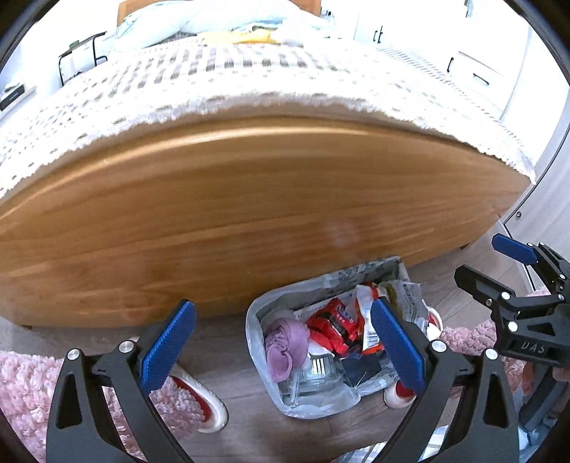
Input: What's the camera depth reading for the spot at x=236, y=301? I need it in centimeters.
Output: 31.9
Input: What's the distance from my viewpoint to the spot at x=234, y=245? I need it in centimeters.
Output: 19.6
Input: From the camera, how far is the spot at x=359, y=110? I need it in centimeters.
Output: 12.5
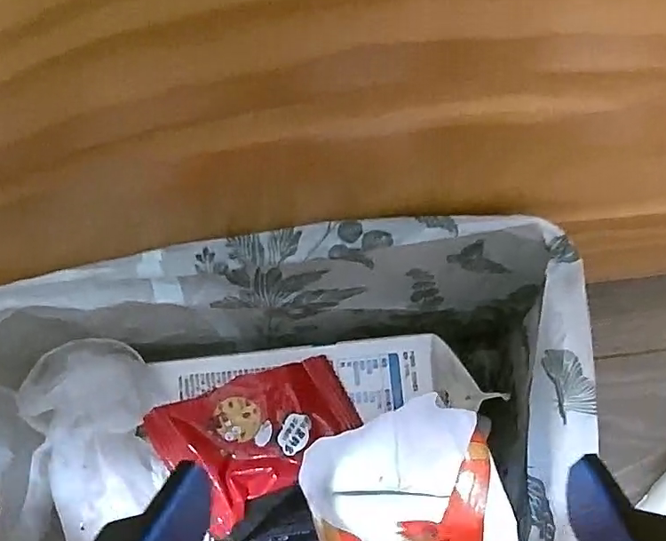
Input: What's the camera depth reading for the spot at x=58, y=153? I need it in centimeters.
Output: 13.9
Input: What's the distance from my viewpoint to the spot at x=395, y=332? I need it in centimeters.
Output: 28.5
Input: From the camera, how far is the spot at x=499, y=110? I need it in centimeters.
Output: 13.8
